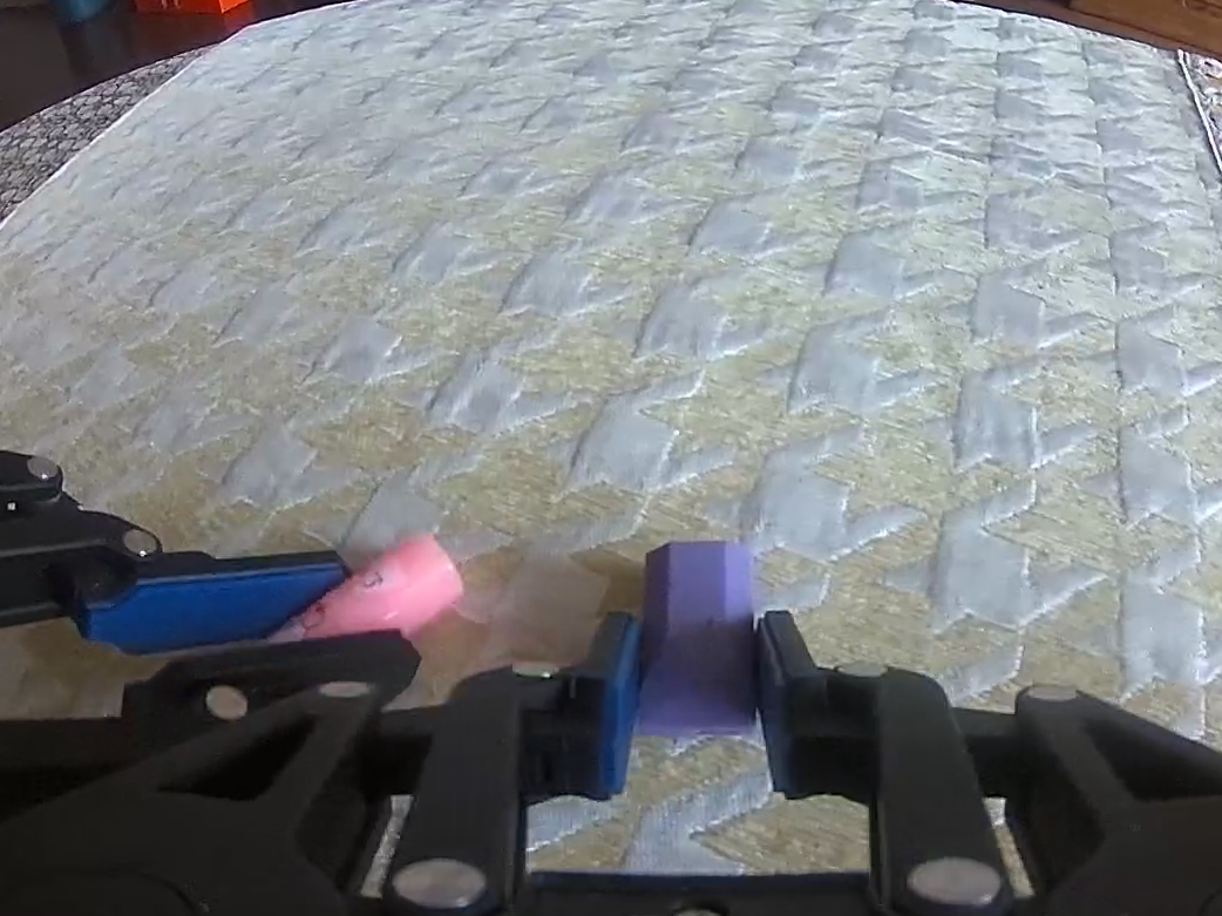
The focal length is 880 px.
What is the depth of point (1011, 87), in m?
0.338
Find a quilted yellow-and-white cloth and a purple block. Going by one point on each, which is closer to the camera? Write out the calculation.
Quilted yellow-and-white cloth: at (897, 292), depth: about 24.6 cm
Purple block: at (696, 621), depth: about 14.4 cm
Comparison: 14.4 < 24.6
Closer: purple block
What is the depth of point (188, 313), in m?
0.251
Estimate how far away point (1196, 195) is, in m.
0.285
